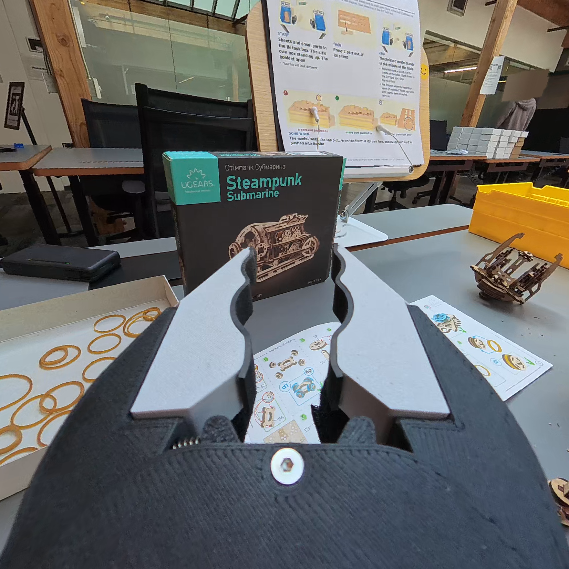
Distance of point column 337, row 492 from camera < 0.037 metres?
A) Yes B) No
B
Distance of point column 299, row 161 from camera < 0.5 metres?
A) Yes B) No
A
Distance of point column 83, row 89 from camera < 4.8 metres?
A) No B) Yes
B
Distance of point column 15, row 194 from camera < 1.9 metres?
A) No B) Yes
A
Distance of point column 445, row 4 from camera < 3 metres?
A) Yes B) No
B
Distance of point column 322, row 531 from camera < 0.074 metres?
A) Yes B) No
A
